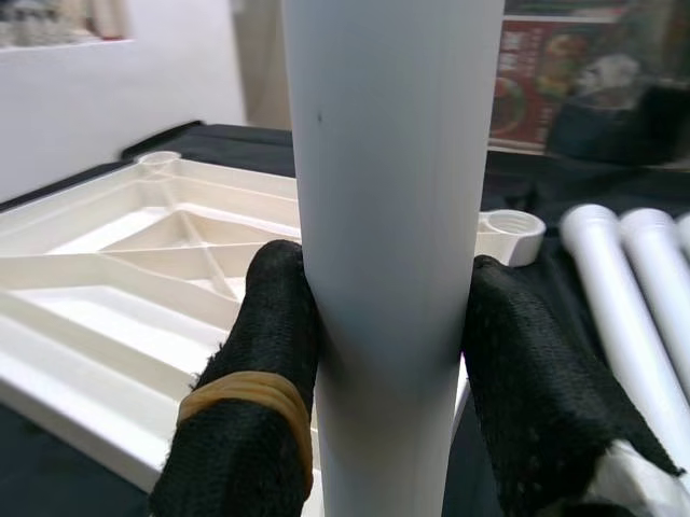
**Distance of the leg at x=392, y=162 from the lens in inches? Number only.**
2.5

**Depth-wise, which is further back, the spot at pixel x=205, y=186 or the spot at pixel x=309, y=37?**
spot at pixel x=205, y=186

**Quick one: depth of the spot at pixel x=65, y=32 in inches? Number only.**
28.7

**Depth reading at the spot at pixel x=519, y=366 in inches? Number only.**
2.5

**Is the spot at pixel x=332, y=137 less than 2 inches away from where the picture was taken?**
No

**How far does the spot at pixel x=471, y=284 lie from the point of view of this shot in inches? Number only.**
3.2

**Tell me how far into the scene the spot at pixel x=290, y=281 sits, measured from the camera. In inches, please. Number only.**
3.0

